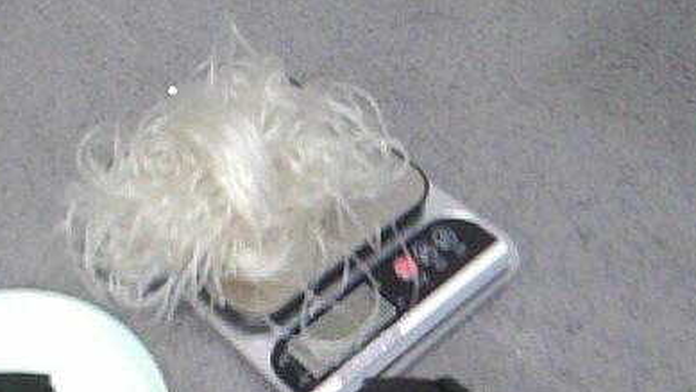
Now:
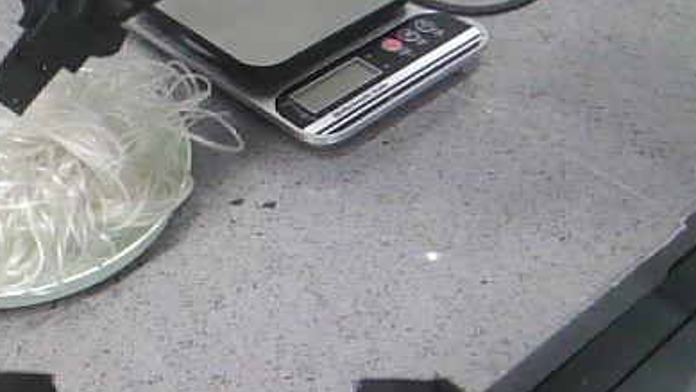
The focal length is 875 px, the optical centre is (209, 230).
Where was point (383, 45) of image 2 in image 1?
[397, 268]
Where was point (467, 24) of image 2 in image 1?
[493, 235]
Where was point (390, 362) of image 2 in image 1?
out of view
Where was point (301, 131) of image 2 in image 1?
out of view
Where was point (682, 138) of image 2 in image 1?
out of view
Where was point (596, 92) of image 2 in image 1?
[643, 326]
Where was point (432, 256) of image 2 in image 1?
out of view
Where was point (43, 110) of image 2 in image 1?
out of view
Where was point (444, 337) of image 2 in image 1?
out of view
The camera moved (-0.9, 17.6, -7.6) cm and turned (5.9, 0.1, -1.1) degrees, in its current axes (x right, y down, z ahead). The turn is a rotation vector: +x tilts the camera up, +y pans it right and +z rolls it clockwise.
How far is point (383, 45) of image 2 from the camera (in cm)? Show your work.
Match in image 1: (397, 268)
Lens distortion: small
Corrected for the turn = (397, 268) rotated by (-5.9, -0.1, 1.1) degrees = (396, 363)
Parallax in y = 363 - 45 = 318 px
Pixels from centre = 363 - 230 = 133 px
Depth = (focal length * move down - pixels from centre * move ahead) / parallax = (875 * 17.6 - 133 * (-7.6)) / 318 = (15400 - (-1010.8)) / 318 = 16410.8 / 318 = 51.6 cm
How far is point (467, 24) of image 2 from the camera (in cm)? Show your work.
Match in image 1: (493, 235)
Lens distortion: small
Corrected for the turn = (493, 235) rotated by (-5.9, -0.1, 1.1) degrees = (492, 331)
Parallax in y = 331 - 24 = 307 px
Pixels from centre = 331 - 230 = 101 px
Depth = (focal length * move down - pixels from centre * move ahead) / parallax = (875 * 17.6 - 101 * (-7.6)) / 307 = (15400 - (-767.6)) / 307 = 16167.6 / 307 = 52.7 cm
